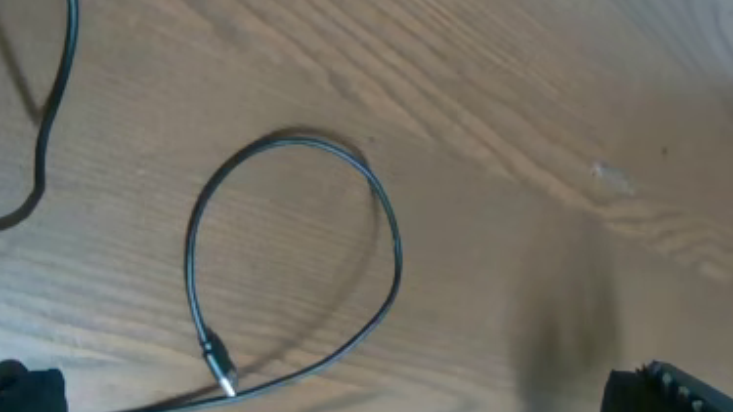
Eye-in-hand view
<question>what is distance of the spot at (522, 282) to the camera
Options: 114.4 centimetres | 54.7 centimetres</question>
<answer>54.7 centimetres</answer>
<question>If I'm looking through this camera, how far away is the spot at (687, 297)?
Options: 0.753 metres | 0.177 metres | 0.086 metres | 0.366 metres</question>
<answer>0.753 metres</answer>
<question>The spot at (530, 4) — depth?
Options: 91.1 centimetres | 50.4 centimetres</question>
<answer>50.4 centimetres</answer>
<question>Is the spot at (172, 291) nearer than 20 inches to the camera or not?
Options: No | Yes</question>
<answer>Yes</answer>
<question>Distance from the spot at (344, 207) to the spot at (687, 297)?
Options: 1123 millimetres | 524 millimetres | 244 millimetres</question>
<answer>524 millimetres</answer>
